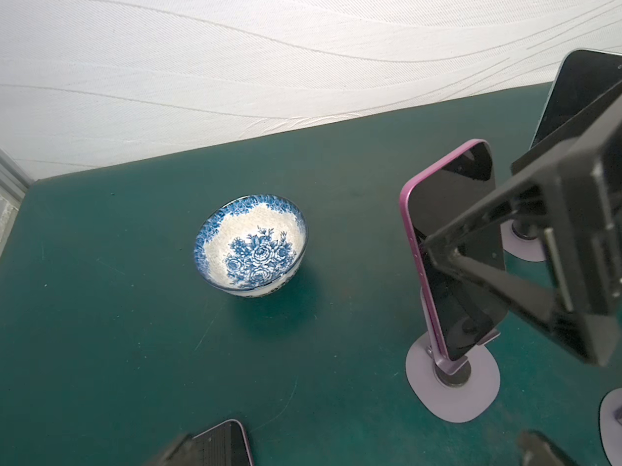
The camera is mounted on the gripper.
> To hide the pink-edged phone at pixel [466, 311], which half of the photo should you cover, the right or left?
right
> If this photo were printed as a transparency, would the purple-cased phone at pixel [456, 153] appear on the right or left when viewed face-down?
left
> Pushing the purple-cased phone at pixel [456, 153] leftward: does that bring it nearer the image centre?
yes
